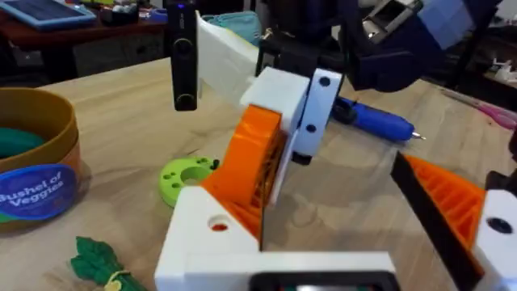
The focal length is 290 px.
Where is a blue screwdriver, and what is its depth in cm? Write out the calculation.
Position in the image: (384, 124)
Endpoints: (375, 134), (383, 110)
Size in the image = √((383 − 375)² + (134 − 110)²) = 25 px
True size ≈ 4.5 cm
Depth = focal length × true size / size in the image = 290 × 4.5 / 25 = 52.2 cm
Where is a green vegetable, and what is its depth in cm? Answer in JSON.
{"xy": [95, 265], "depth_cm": 24.8}
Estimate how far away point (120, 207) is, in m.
0.330
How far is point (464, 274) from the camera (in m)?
0.111
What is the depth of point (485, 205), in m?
0.119
